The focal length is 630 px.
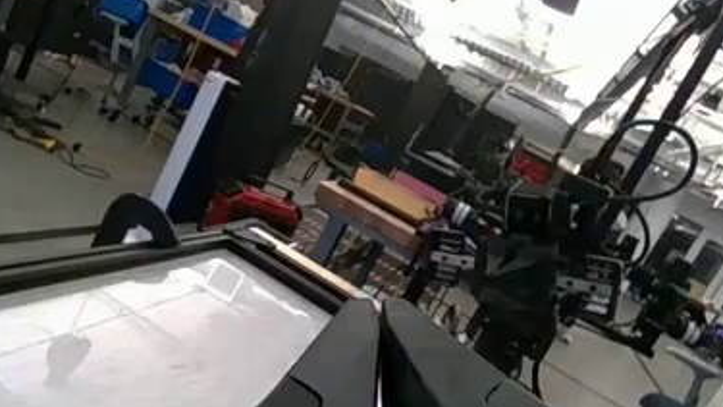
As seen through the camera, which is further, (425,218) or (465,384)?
(425,218)

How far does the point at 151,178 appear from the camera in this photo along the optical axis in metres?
4.189

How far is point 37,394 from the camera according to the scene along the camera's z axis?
0.377 meters

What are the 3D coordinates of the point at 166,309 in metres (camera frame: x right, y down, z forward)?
(-0.182, 0.099, 0.571)

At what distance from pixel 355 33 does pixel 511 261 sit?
15.495 feet

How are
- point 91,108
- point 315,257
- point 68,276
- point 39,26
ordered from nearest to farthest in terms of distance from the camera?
point 68,276 → point 315,257 → point 39,26 → point 91,108

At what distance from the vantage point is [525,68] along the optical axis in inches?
191.40

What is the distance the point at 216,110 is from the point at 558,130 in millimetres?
2828

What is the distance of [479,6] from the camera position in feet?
15.982

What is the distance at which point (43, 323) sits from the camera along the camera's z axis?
0.452m

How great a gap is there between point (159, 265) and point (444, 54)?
4.596m

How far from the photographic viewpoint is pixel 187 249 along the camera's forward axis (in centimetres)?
72.3

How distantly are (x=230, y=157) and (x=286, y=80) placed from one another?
50.4cm

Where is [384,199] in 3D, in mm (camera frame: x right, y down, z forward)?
(71, -12, 2067)

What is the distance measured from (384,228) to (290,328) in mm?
1244

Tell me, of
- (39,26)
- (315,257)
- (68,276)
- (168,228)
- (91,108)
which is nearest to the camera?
(68,276)

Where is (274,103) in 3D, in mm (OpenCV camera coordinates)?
(-466, -530, 3311)

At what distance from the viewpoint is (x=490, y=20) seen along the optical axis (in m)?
4.864

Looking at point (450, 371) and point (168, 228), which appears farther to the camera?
point (168, 228)

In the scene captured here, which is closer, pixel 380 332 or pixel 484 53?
pixel 380 332

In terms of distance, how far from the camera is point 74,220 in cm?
297.8

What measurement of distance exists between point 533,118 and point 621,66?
70.8 centimetres

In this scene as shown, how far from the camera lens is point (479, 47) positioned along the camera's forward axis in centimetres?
491.5
